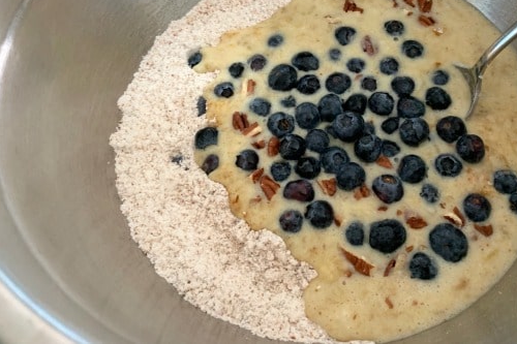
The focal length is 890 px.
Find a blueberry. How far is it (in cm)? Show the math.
Pixel: (387, 236)
Edge pixels: (369, 237), (405, 233)
Size in pixels = √((405 - 369)² + (237 - 233)²) = 36 px
Physical size ≈ 1.6 cm
Depth = focal length × physical size / size in pixels = 890 × 1.6 / 36 = 39.6 cm
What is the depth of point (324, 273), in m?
0.390
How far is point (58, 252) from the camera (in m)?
0.369
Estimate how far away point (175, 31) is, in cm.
46.5
